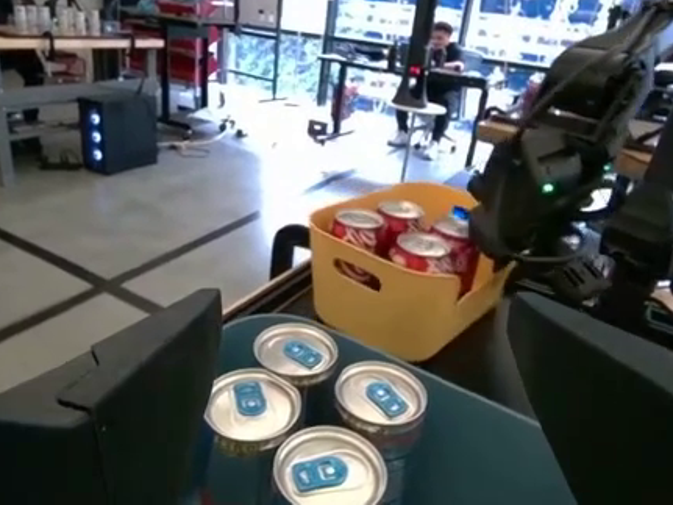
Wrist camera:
gripper move toward the soda can at (252,408) (millimeters) ... left 48; down 126; forward 122
fingertips → the smooth orange plastic bin at (405,318) (millimeters) ... 403
